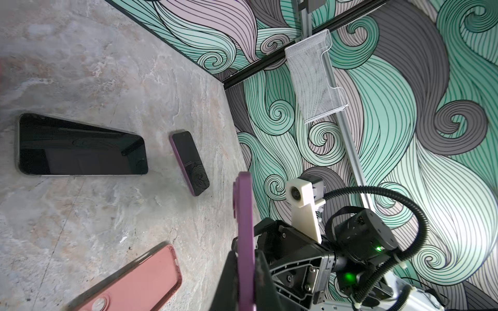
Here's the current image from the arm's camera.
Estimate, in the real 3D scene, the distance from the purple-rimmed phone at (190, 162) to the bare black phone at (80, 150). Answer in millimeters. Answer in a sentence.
As the crow flies, the purple-rimmed phone at (190, 162) to the bare black phone at (80, 150) is 209 millimeters.
